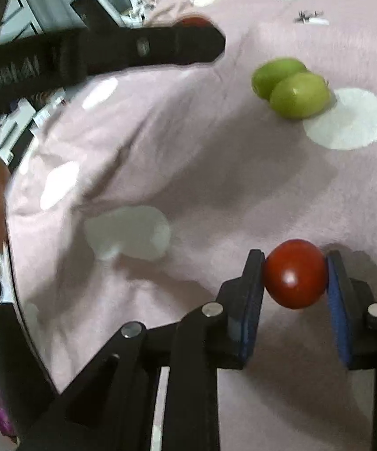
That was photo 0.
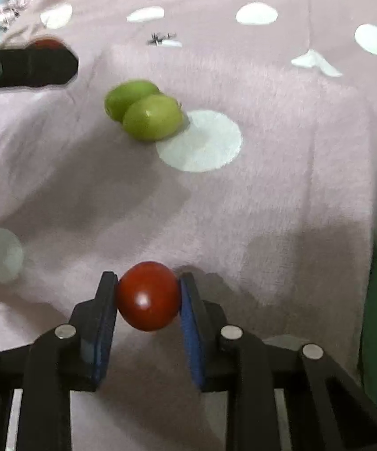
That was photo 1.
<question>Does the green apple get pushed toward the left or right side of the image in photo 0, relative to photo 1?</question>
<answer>right</answer>
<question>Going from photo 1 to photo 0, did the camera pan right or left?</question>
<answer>left</answer>
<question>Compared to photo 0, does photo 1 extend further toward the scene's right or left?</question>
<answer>right</answer>
